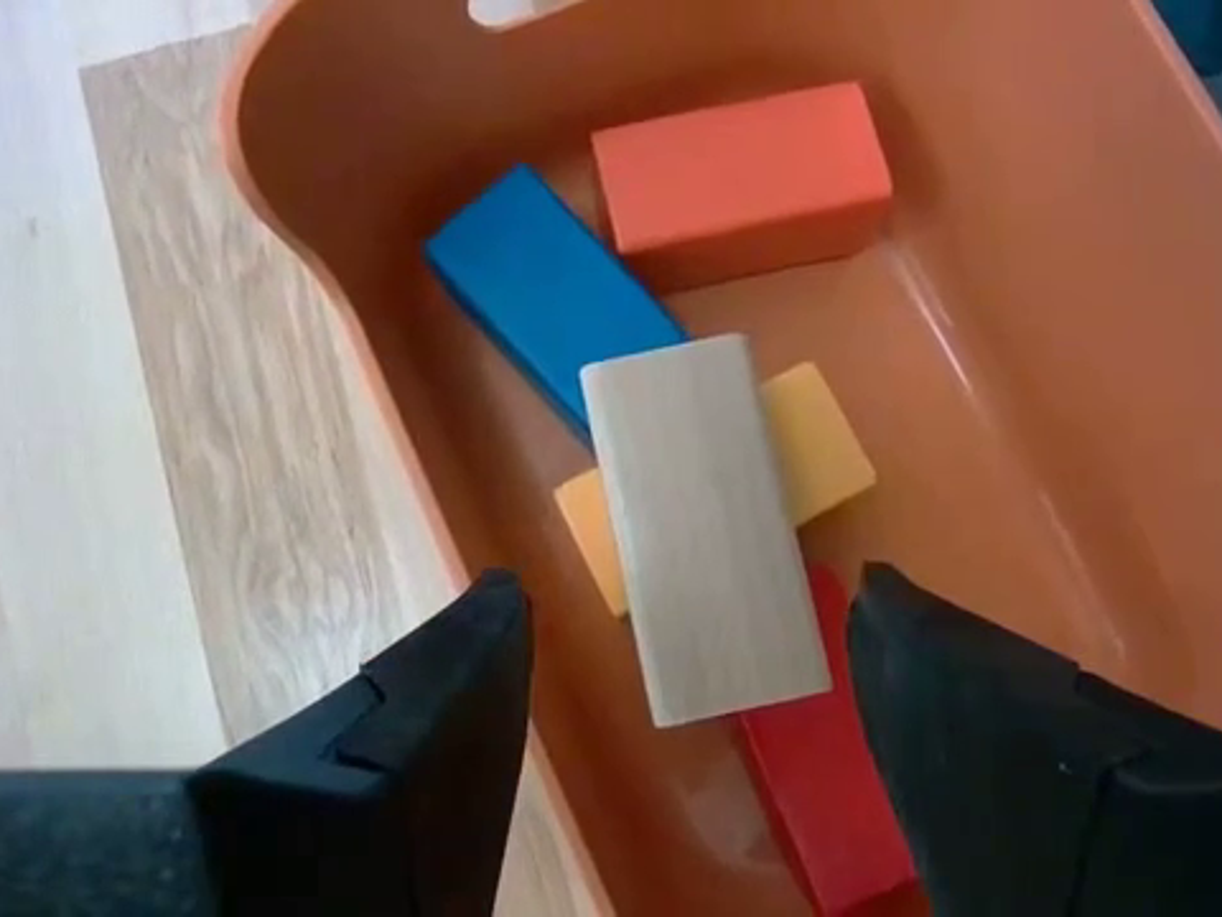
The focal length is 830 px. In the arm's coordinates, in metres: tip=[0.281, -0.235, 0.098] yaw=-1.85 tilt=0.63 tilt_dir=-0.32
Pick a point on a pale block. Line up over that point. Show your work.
Pale block: pixel (698, 531)
Spot straight below the gripper: (671, 626)
Error right in the image ≈ 0.005 m
Error up in the image ≈ 0.015 m
Image right, in the arm's axes = (cos(yaw), sin(yaw)) = (cos(-1.85), sin(-1.85)) = (-0.276, -0.961)
Image up, in the arm's axes = (-sin(yaw), cos(yaw)) = (0.961, -0.276)
Move = error right × image right + error up × image up = 0.005 × (-0.276, -0.961) + 0.015 × (0.961, -0.276) = (0.013, -0.009) m
New position = tip + move = (0.281, -0.235) + (0.013, -0.009) = (0.294, -0.244) m
Length of the move = √(0.013² + (-0.009)²) = 0.016 m
Lined up before the move (within 0.02 m)? 0.016 < 0.02, so yes
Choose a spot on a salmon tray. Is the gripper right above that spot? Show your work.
Salmon tray: pixel (1113, 332)
Spot straight below the gripper: (671, 626)
Error right in the image ≈ 0.088 m
Error up in the image ≈ 0.056 m
Image right, in the arm's axes = (cos(yaw), sin(yaw)) = (cos(-1.85), sin(-1.85)) = (-0.276, -0.961)
Image up, in the arm's axes = (-sin(yaw), cos(yaw)) = (0.961, -0.276)
Move = error right × image right + error up × image up = 0.088 × (-0.276, -0.961) + 0.056 × (0.961, -0.276) = (0.030, -0.100) m
New position = tip + move = (0.281, -0.235) + (0.030, -0.100) = (0.311, -0.335) m
Length of the move = √(0.030² + (-0.100)²) = 0.104 m
Lined up (within 0.02 m)? 0.104 ≥ 0.02, so no
